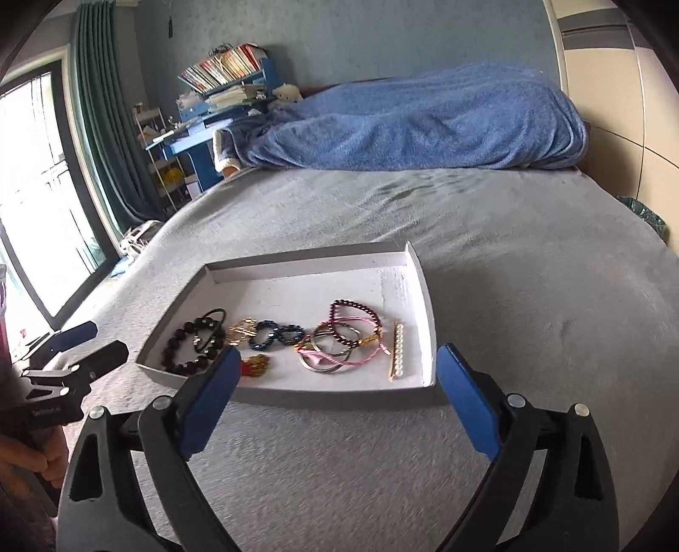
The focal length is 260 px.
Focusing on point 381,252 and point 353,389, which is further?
point 381,252

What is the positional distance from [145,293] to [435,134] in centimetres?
86.5

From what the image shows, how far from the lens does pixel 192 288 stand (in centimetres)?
32.4

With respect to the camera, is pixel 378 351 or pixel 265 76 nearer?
pixel 378 351

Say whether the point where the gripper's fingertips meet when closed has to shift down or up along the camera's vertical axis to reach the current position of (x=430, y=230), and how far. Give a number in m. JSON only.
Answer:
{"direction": "up", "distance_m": 0.113}

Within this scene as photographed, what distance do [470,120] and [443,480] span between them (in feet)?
2.923

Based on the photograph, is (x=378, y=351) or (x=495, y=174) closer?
(x=378, y=351)

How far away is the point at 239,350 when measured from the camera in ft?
0.838

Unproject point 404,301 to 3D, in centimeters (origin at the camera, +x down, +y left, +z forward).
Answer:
(2.3, -7.2, 26.9)

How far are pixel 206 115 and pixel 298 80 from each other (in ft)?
2.085

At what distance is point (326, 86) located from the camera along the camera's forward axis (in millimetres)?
1312

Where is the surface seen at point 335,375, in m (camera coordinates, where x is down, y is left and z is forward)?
(0.083, 0.000, 0.214)

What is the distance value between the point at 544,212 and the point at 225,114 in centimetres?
143.1

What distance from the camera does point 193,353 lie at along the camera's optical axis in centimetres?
25.9

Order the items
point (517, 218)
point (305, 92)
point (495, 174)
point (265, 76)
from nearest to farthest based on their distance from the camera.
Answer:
1. point (517, 218)
2. point (495, 174)
3. point (265, 76)
4. point (305, 92)

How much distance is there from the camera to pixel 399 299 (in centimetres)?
27.1

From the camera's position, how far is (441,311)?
25.2cm

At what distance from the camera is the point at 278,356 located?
24.2 cm

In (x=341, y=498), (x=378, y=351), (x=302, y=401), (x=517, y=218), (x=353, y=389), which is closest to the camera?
(x=341, y=498)

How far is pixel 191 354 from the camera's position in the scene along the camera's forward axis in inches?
10.17

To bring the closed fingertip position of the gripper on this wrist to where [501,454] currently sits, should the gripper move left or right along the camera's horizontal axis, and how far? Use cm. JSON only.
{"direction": "right", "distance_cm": 4.1}

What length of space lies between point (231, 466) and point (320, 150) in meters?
0.903

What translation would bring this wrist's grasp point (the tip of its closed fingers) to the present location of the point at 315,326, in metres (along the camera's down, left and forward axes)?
(0.012, 0.023, 0.137)

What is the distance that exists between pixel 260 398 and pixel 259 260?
0.654 ft

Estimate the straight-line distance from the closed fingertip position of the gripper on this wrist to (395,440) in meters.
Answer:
0.094

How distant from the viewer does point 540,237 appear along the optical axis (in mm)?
321

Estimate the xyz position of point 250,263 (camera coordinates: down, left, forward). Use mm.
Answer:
(-22, 118, 344)
